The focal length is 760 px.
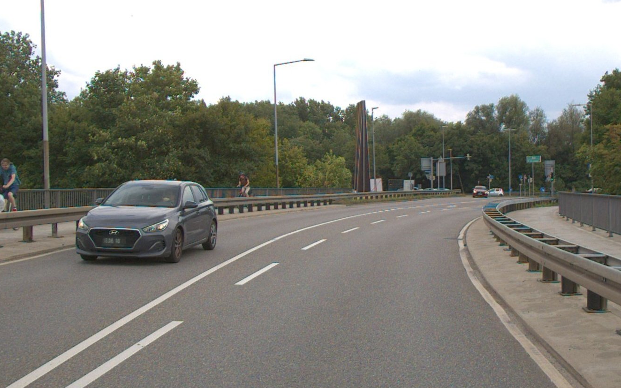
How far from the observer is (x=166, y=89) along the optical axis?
4906 centimetres

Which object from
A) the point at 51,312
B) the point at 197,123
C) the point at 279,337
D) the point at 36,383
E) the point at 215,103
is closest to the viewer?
the point at 36,383

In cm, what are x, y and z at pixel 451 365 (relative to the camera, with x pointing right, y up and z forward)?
(120, -139, 643)

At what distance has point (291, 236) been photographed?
66.0 ft

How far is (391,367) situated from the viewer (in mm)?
6360

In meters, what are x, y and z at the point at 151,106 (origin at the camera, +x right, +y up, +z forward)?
(-9.44, 4.96, 45.44)

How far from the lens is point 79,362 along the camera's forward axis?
630 cm

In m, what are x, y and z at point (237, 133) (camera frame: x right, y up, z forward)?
(-4.58, 3.59, 47.60)

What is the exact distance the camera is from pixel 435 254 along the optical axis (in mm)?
16254

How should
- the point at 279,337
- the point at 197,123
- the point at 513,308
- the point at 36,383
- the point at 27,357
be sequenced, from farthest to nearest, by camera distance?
the point at 197,123
the point at 513,308
the point at 279,337
the point at 27,357
the point at 36,383

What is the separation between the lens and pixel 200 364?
6334 millimetres

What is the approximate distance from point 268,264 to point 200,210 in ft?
8.51

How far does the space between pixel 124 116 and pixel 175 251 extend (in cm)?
3126

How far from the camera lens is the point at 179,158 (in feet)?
142

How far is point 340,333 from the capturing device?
770cm

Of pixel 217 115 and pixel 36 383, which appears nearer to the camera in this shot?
pixel 36 383

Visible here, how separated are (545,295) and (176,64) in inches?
1716

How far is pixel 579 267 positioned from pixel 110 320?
16.9 ft

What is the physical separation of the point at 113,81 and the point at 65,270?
1500 inches

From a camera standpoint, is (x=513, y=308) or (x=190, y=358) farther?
(x=513, y=308)

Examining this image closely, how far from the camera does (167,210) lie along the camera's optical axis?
14.2 meters

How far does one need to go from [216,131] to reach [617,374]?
42.8 m

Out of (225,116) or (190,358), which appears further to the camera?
(225,116)
